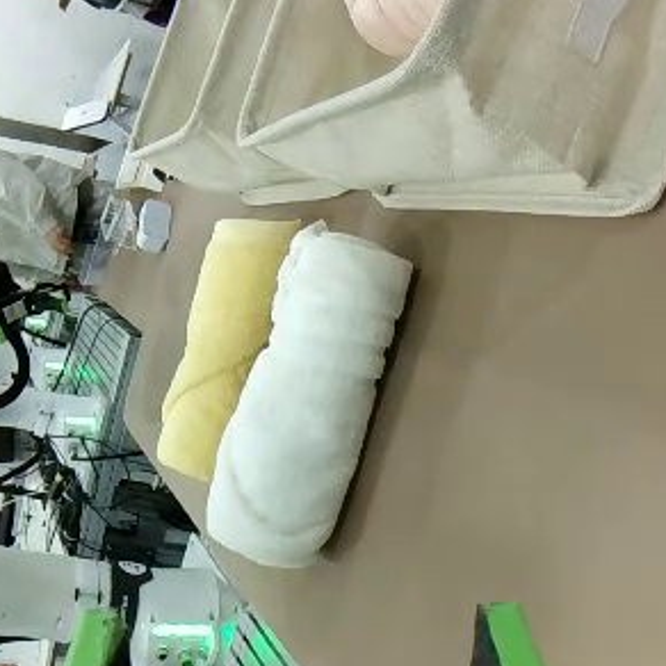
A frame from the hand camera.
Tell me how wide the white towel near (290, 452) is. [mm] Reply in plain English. To fit around the white towel near (290, 452), the fingers should spread 78 mm.
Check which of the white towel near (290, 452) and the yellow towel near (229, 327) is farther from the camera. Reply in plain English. Checking the white towel near (290, 452) against the yellow towel near (229, 327), the farther from the camera turns out to be the yellow towel.
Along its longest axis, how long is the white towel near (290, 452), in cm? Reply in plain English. From one end to the other, the white towel near (290, 452) is roughly 20.4 cm.
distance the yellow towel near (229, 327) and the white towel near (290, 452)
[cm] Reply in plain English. Taking depth into account, the yellow towel near (229, 327) and the white towel near (290, 452) are 19.0 cm apart.
